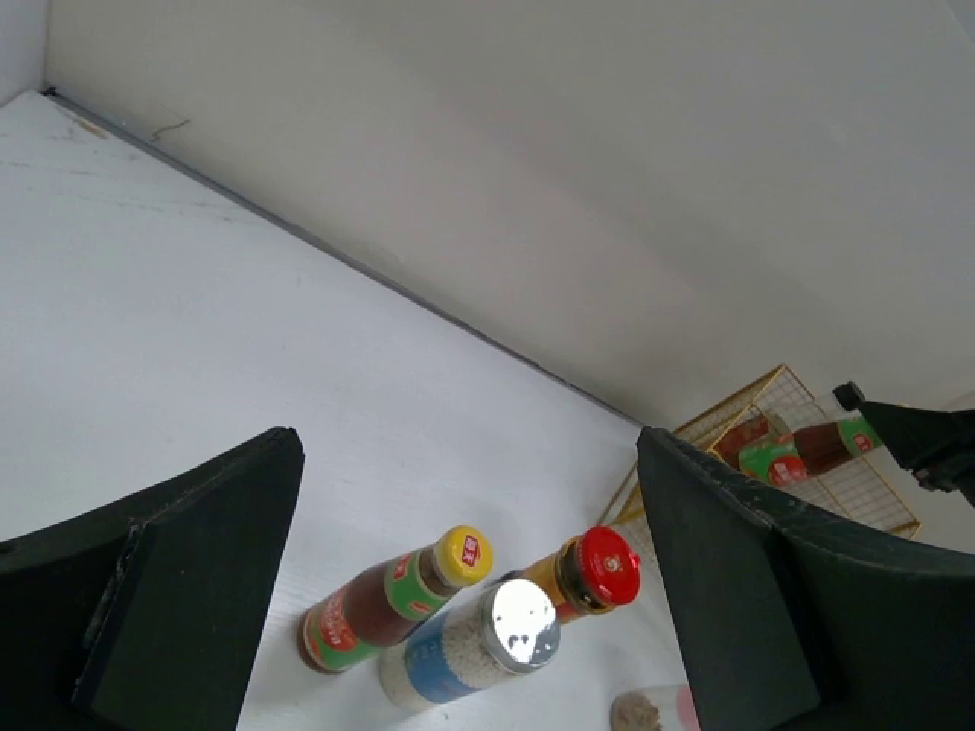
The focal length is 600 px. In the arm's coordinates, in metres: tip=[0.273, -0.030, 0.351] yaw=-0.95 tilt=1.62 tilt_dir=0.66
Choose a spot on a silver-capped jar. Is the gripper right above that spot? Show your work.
Silver-capped jar: pixel (503, 635)
Going straight down, the gripper lands at: (144, 717)
Error right in the picture ≈ 0.165 m
Error up in the picture ≈ 0.042 m
Picture right, in the arm's axes = (cos(yaw), sin(yaw)) = (cos(-0.95), sin(-0.95)) = (0.582, -0.813)
Picture up, in the arm's axes = (-sin(yaw), cos(yaw)) = (0.813, 0.582)
Move = error right × picture right + error up × picture up = 0.165 × (0.582, -0.813) + 0.042 × (0.813, 0.582) = (0.130, -0.110) m
Goal = tip + move = (0.273, -0.030) + (0.130, -0.110) = (0.403, -0.140) m
Length of the move = √(0.130² + (-0.110)²) = 0.170 m
Lined up (within 0.02 m)? 0.170 ≥ 0.02, so no
